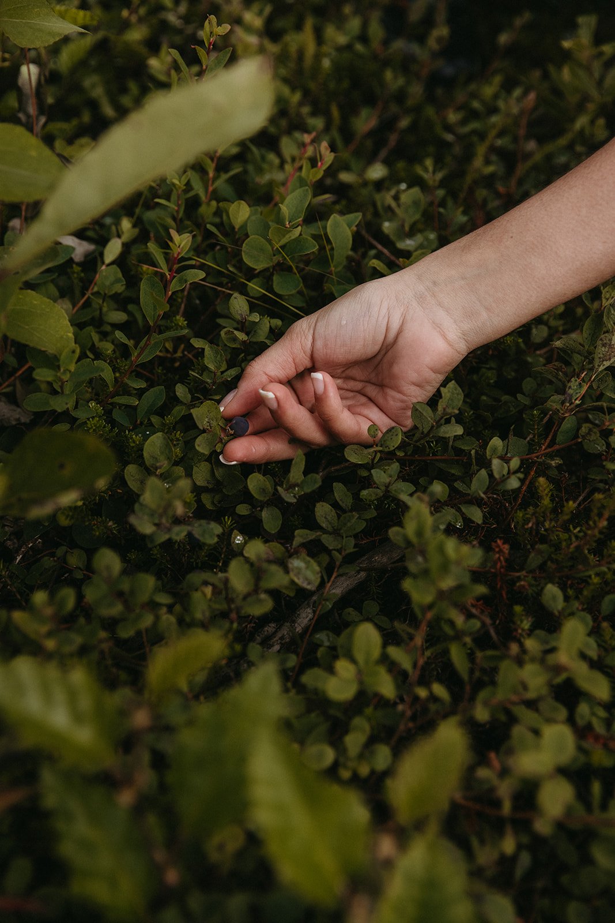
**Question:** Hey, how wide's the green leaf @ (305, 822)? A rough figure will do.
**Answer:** 0.04 m

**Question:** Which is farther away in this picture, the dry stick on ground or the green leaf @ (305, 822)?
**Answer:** The dry stick on ground

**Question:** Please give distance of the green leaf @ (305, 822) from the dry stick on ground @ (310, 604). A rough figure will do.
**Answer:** 0.20 m

